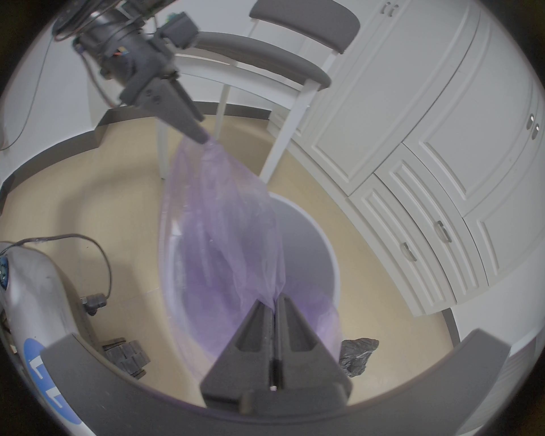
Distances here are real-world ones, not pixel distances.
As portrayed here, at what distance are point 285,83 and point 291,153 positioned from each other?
0.741 meters

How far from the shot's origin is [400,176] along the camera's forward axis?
18.99 inches

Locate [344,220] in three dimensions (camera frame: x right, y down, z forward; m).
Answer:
(0.373, 0.009, 0.726)

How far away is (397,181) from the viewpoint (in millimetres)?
497

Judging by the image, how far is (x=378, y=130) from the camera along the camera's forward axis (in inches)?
19.48

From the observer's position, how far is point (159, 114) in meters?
0.084

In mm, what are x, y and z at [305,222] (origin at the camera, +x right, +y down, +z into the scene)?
(55, 7, 247)

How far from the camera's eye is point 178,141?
0.586 meters

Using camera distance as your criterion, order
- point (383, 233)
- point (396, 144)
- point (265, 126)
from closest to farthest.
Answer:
1. point (396, 144)
2. point (383, 233)
3. point (265, 126)

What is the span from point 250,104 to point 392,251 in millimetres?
1362

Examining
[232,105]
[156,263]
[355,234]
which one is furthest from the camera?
[232,105]

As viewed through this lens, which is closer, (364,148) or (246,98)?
(364,148)

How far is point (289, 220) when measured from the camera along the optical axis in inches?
10.18

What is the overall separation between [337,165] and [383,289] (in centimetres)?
65.7

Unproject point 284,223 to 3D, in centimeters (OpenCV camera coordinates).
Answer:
(2.1, 0.9, 26.5)

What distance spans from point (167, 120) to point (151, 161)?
55.7 centimetres

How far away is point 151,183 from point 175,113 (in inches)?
18.31

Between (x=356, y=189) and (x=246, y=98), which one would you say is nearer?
(x=356, y=189)

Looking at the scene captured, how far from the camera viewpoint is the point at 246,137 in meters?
0.834

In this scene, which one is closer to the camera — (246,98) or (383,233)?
(383,233)

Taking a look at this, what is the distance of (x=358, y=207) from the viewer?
680 mm

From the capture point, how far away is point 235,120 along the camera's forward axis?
0.946m

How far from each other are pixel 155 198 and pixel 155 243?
16.0 cm
